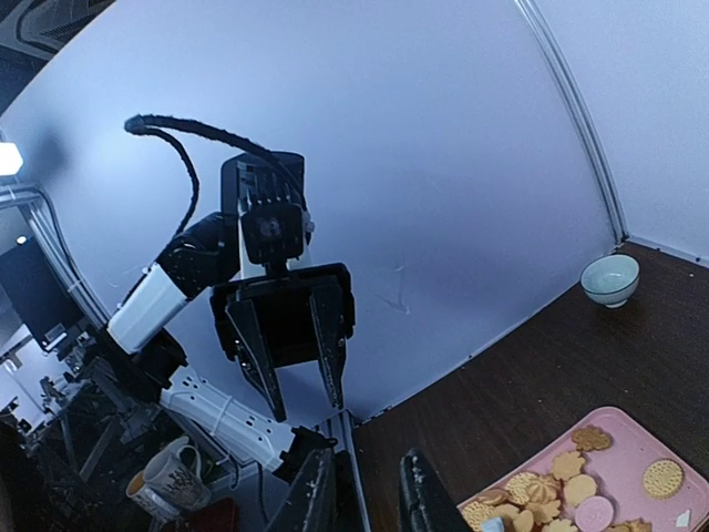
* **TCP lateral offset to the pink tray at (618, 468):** Right 306 millimetres.
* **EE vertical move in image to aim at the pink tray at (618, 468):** Down.
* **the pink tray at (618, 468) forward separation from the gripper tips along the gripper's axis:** 141 millimetres.
